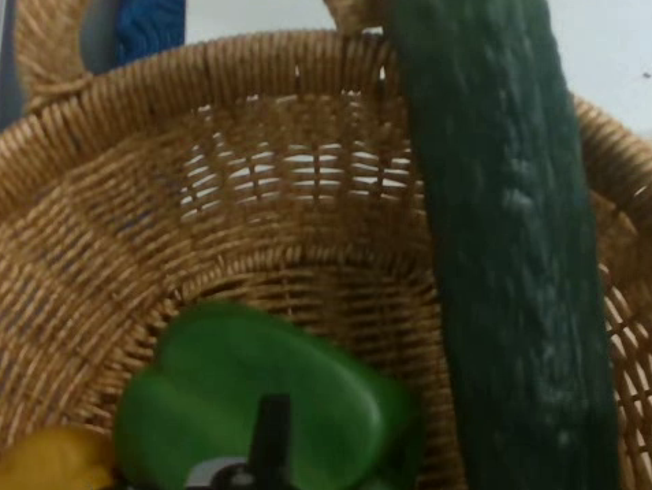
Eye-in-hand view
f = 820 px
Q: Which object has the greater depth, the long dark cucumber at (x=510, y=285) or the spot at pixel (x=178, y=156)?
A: It's the spot at pixel (x=178, y=156).
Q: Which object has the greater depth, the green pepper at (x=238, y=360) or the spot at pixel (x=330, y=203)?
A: It's the spot at pixel (x=330, y=203).
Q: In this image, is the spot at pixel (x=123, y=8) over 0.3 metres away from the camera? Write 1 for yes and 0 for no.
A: 1
